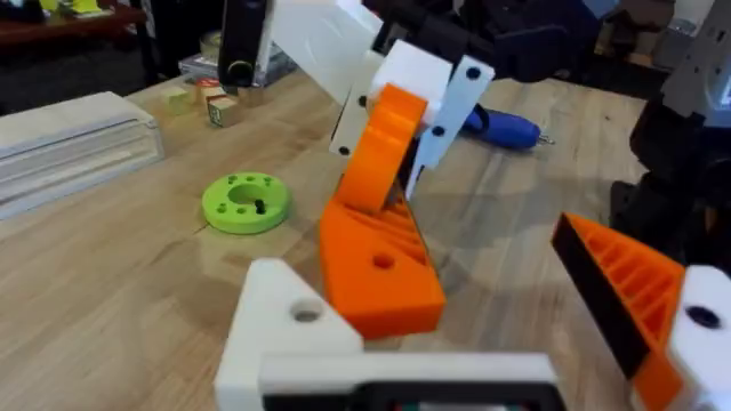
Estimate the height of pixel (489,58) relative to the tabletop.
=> around 21.7cm
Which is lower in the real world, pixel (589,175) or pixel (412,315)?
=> pixel (589,175)
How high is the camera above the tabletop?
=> around 28.3cm
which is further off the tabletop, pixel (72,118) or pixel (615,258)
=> pixel (615,258)
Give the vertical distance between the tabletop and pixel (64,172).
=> around 1.6cm
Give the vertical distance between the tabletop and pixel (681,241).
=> around 2.6cm
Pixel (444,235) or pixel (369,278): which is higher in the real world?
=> pixel (369,278)
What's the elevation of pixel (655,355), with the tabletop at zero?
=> around 21.0cm
